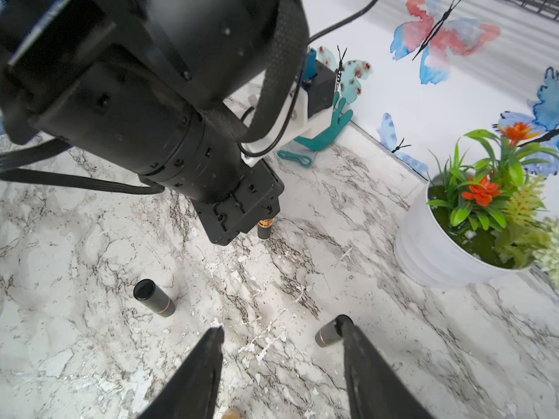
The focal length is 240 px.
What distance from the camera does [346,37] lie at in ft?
1.603

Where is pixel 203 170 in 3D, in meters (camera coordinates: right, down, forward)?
(-0.044, -0.021, 0.134)

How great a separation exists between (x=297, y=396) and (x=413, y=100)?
485 millimetres

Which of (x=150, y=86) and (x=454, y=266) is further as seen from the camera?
(x=454, y=266)

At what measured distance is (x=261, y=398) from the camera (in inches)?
9.93

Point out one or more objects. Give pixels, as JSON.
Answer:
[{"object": "gold ring", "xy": [328, 334]}]

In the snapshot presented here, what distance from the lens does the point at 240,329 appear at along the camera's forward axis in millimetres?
285

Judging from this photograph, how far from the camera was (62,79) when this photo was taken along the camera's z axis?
74 millimetres

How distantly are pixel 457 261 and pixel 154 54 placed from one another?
1.013ft

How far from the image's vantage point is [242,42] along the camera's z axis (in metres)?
0.081

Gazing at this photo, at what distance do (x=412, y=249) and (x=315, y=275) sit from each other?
129 mm

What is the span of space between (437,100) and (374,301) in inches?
13.55

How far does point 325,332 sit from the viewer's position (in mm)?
263

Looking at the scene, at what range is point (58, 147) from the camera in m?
0.092

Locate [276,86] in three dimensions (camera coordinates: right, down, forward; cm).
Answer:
(-0.1, -4.5, 9.3)

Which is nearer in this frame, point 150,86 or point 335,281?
point 150,86

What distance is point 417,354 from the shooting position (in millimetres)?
293

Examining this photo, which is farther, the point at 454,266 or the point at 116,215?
the point at 116,215
